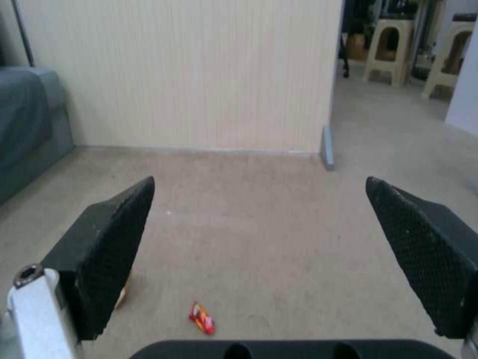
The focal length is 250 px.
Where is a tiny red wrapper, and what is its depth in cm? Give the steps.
Pixel: (201, 318)
Opposite edges: (192, 308), (214, 331)
Size in the image = sqrt((214 - 192)^2 + (331 - 308)^2) = 32 px
Actual size: about 6.7 cm
Distance = focal length * actual size / size in the image = 250 * 6.7 / 32 = 52.3 cm
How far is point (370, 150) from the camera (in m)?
1.214
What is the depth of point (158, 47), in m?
1.038
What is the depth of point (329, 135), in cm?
111.0
